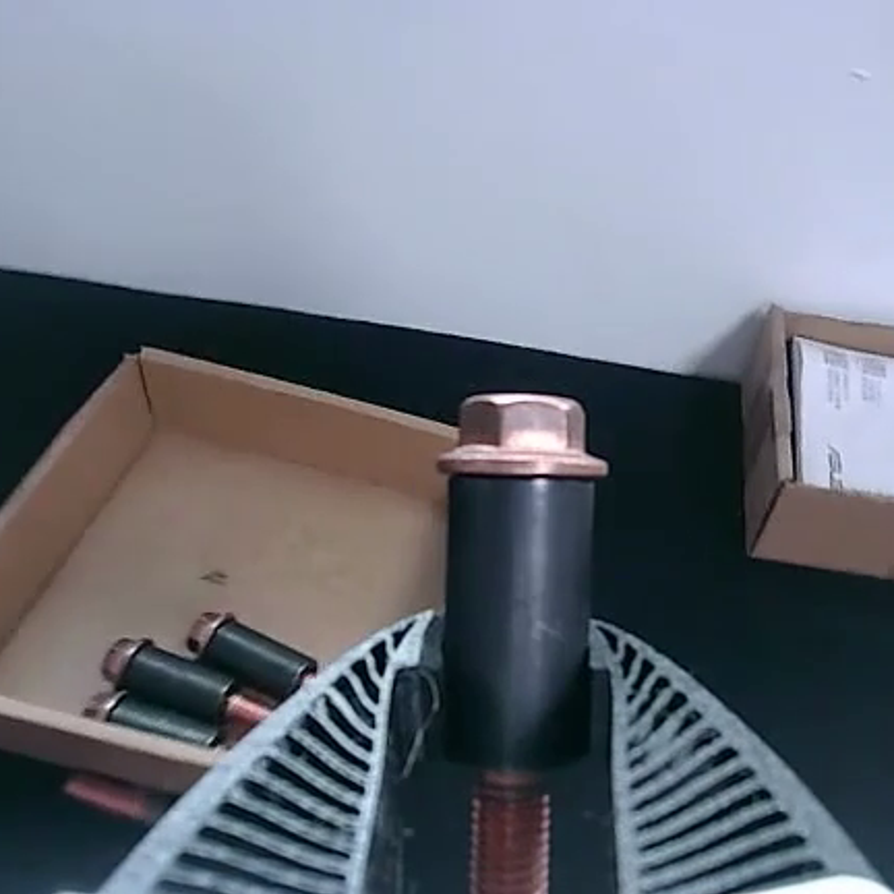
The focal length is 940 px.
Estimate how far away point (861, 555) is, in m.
0.387
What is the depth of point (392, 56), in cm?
38.4
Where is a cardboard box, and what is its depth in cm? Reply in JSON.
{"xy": [808, 526], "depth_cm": 37.9}
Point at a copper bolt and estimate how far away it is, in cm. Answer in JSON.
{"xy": [510, 808], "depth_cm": 12.3}
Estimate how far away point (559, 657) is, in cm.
12.2
